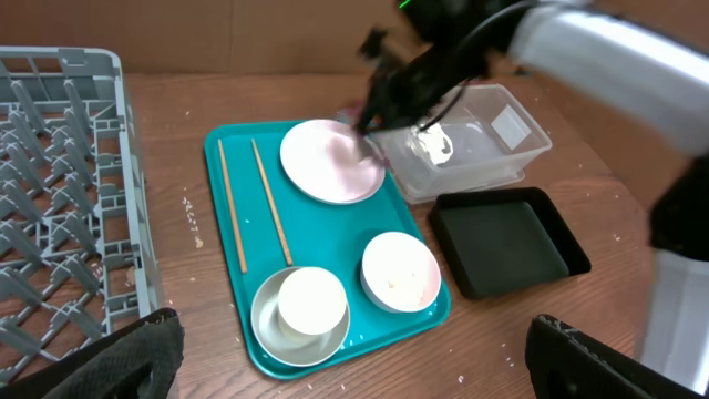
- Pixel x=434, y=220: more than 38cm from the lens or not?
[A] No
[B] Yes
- B
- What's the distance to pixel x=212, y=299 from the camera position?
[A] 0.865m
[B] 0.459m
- B
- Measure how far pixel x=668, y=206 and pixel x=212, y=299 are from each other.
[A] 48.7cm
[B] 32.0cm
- A
